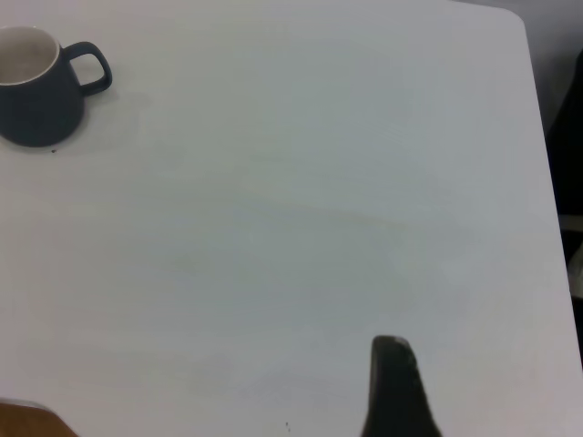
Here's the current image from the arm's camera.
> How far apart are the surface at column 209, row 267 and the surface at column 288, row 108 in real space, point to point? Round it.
Approximately 21 cm.
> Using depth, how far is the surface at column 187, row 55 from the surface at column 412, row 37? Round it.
Approximately 27 cm.
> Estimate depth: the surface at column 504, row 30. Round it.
Approximately 70 cm.
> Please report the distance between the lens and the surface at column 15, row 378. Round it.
Approximately 45 cm.
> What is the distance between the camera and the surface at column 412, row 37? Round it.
Approximately 68 cm.
